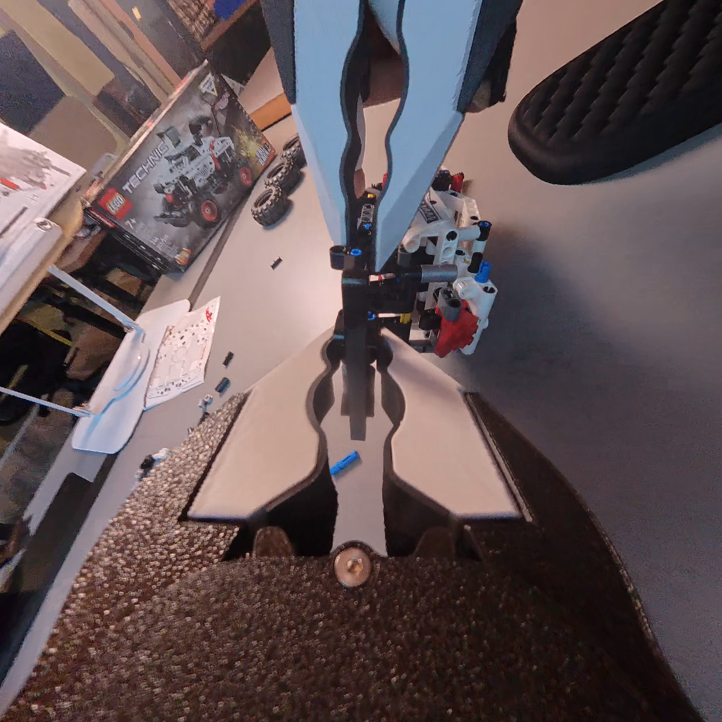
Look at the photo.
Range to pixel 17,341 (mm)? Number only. 1688
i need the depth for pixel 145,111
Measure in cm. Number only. 58.9
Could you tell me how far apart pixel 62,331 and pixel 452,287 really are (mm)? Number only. 2378
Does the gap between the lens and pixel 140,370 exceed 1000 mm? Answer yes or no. no
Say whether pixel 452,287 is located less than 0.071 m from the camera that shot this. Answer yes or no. no
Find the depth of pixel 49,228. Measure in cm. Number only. 35.0
